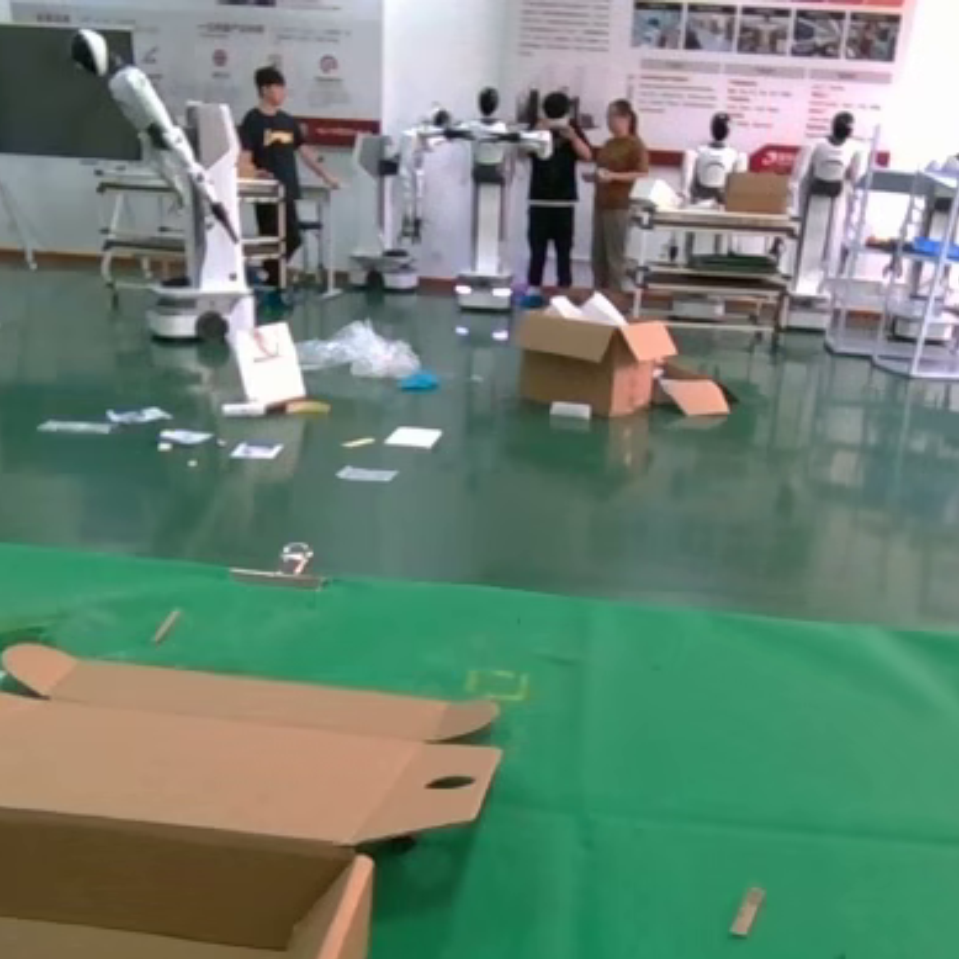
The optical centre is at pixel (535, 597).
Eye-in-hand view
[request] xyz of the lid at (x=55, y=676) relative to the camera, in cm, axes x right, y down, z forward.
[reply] [-29.7, 4.9, 59.5]
